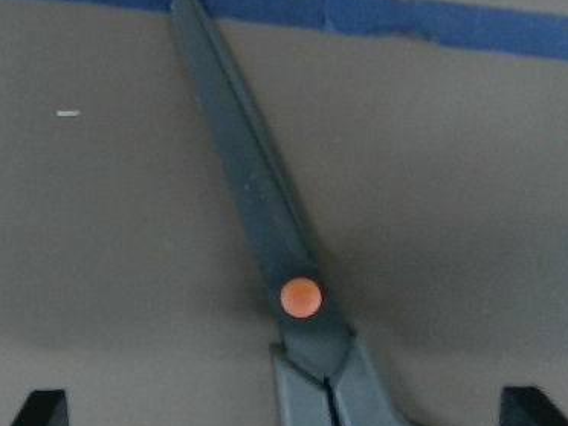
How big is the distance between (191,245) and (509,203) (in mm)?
81

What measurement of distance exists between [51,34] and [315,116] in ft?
0.219

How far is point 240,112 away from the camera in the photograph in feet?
0.557

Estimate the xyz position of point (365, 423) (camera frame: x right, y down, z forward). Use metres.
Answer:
(0.021, 0.054, 0.185)

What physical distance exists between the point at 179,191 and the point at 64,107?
0.035m

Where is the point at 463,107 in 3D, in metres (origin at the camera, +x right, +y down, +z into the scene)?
(0.044, -0.026, 0.178)

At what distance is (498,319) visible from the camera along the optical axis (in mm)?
192

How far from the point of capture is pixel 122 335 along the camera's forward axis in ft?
0.602

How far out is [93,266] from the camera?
0.178 metres

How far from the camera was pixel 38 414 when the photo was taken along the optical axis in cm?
13.2

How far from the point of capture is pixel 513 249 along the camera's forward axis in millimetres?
188

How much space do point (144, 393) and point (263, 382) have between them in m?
0.032

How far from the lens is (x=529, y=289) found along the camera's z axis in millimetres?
191

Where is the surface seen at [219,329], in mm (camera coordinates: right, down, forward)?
(-17, 30, 185)

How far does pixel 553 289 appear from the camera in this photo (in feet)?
0.627

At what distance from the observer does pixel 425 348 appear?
0.192 metres

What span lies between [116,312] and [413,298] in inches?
3.04

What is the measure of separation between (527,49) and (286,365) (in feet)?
0.324
